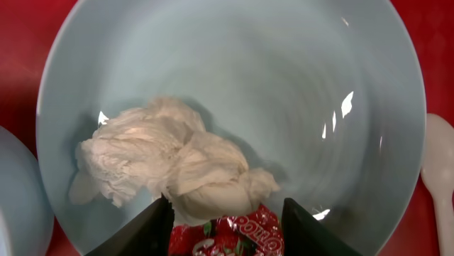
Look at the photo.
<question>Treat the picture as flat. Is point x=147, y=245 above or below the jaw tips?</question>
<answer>below</answer>
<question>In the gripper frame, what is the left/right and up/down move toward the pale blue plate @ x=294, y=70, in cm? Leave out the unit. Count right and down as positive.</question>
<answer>[+3.9, -4.4]</answer>
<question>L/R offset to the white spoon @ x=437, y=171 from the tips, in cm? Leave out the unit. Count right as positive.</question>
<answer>+13.8</answer>
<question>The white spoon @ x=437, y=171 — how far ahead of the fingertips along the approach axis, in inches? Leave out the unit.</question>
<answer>2.0</answer>
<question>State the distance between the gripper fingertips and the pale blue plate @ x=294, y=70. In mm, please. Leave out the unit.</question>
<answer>86</answer>
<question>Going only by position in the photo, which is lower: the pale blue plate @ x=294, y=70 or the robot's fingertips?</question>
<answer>the robot's fingertips</answer>
